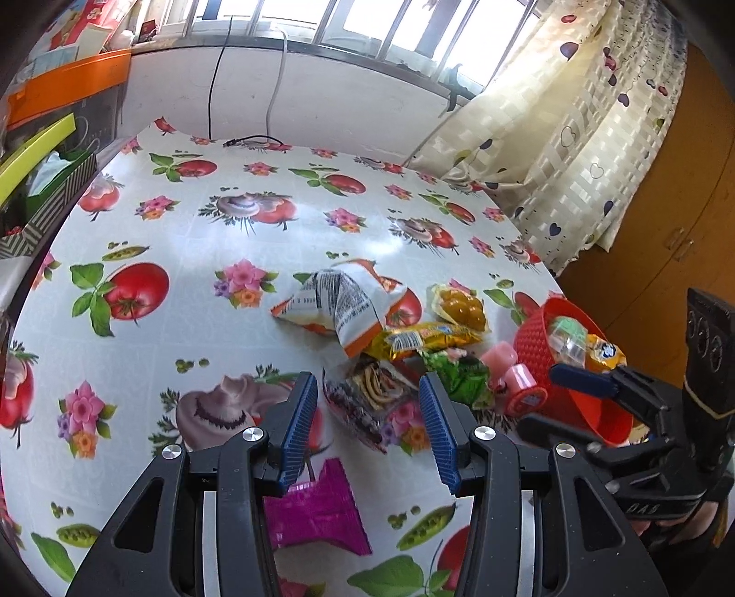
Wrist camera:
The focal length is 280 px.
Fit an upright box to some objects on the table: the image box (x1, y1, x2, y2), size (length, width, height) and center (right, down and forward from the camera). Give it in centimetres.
1. white orange snack bag: [271, 260, 407, 358]; [7.7, 6.5, 6.1]; [-2.1, 0.6, 21.2] cm

